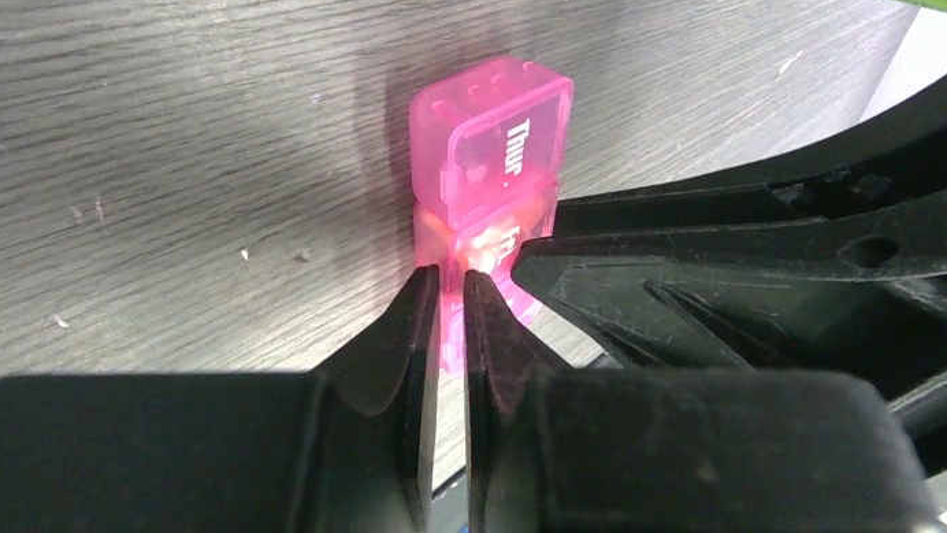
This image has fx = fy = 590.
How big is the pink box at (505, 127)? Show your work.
Physical size ≈ 4.1 cm
Edge pixels: (412, 174), (573, 94)
Size in the image = √((573 − 412)² + (174 − 94)²) = 180 px
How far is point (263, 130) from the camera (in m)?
0.113
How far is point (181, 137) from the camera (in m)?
0.102
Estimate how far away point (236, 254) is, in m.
0.123
